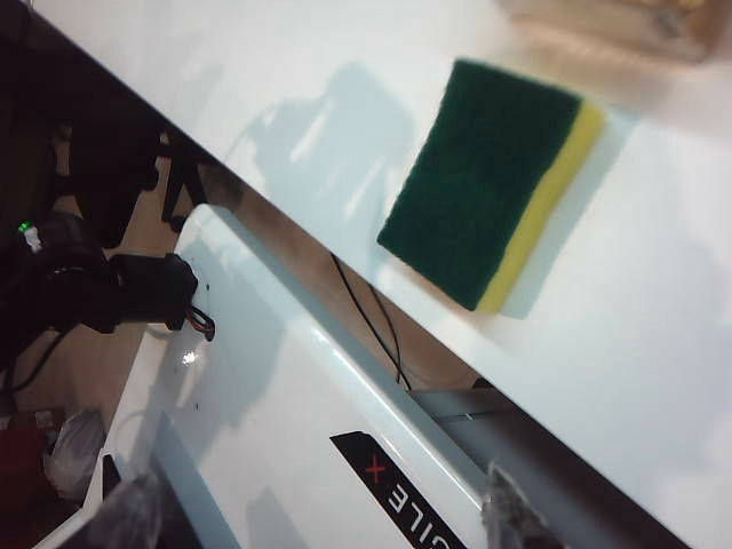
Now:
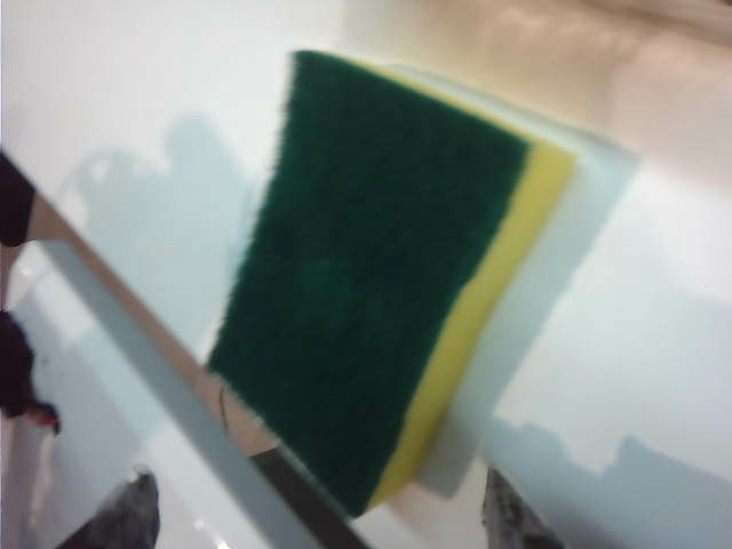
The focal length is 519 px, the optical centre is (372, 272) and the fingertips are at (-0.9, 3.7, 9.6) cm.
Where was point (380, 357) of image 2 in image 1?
[493, 217]
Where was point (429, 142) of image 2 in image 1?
[528, 101]
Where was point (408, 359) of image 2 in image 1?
[511, 214]
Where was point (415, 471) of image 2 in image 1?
[502, 304]
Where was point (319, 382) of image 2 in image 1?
[454, 238]
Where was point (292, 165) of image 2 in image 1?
[447, 119]
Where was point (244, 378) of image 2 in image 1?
[402, 244]
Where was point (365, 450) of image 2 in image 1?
[480, 267]
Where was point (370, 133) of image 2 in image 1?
[495, 99]
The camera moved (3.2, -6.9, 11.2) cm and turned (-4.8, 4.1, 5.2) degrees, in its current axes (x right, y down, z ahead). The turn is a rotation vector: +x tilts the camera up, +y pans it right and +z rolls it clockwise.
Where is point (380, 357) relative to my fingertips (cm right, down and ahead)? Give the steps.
Same point in image 1: (493, 217)
Lens distortion: small
With the camera's turn undone = (493, 217) rotated by (4.8, -4.1, -5.2) degrees = (448, 165)
Disparity in y = 165 − 357 = -192 px
Pixels from centre = 165 − 272 = -107 px
Depth = (focal length × move down − pixels from centre × move ahead) / disparity = (519 × (-6.9) − (-107) × 11.2) / (-192) = (-3581.1 − (-1198.4)) / (-192) = -2382.7 / (-192) = 12.4 cm
Right of the camera = (x − centre x) × depth / focal length = (380 − 372) × 12.4 / 519 = 0.2 cm
Down from the camera = (y − centre y) × depth / focal length = (357 − 272) × 12.4 / 519 = 2.0 cm
Offset = (right, down, depth) − fingertips = (0.2, 2.0, 12.4) − (-0.9, 3.7, 9.6) = (1.1, -1.7, 2.8) cm
Between the fingers? no
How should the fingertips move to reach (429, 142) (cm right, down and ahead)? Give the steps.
Same point in image 1: (528, 101)
Lens distortion: small
With the camera's turn undone = (528, 101) rotated by (4.8, -4.1, -5.2) degrees = (474, 43)
Disparity in y = 43 − 142 = -99 px
Pixels from centre = 43 − 272 = -229 px
Depth = (focal length × move down − pixels from centre × move ahead) / disparity = (519 × (-6.9) − (-229) × 11.2) / (-99) = (-3581.1 − (-2564.8)) / (-99) = -1016.3 / (-99) = 10.3 cm
Right of the camera = (x − centre x) × depth / focal length = (429 − 372) × 10.3 / 519 = 1.1 cm
Down from the camera = (y − centre y) × depth / focal length = (142 − 272) × 10.3 / 519 = -2.6 cm
Offset = (right, down, depth) − fingertips = (1.1, -2.6, 10.3) − (-0.9, 3.7, 9.6) = (2.0, -6.3, 0.7) cm
Between the fingers? no
